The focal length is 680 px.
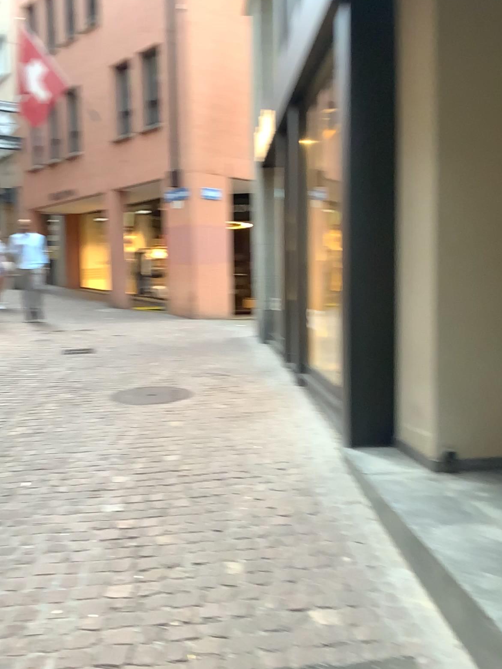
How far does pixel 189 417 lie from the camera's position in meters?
4.97

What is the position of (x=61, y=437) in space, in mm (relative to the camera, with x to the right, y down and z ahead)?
(-1293, 701, 4645)

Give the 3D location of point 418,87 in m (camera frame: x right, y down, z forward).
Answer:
(0.87, -1.29, 3.52)

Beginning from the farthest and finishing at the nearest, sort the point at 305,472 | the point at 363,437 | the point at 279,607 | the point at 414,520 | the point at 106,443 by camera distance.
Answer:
1. the point at 106,443
2. the point at 363,437
3. the point at 305,472
4. the point at 414,520
5. the point at 279,607

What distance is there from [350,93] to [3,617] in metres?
3.21

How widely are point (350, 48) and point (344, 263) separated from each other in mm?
1244

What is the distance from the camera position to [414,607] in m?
2.37

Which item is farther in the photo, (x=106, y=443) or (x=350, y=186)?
(x=106, y=443)

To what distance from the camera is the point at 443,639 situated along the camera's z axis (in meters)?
2.17

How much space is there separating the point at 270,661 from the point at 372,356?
218cm

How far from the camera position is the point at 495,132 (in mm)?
3410

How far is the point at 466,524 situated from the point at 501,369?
3.57ft

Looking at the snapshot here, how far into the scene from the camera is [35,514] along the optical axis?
3.33 metres

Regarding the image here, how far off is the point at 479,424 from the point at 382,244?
3.85ft

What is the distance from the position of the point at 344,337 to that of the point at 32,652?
8.09 feet

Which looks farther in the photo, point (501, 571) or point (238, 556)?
point (238, 556)

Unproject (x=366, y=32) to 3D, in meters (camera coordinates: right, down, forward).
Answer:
(0.66, -1.73, 3.89)

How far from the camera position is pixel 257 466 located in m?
3.92

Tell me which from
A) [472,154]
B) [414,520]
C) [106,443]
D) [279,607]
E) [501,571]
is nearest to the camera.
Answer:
[501,571]

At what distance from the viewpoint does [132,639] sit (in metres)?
2.25

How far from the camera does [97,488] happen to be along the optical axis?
3651mm

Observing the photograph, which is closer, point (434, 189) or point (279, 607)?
point (279, 607)

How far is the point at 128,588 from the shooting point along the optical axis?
2579mm
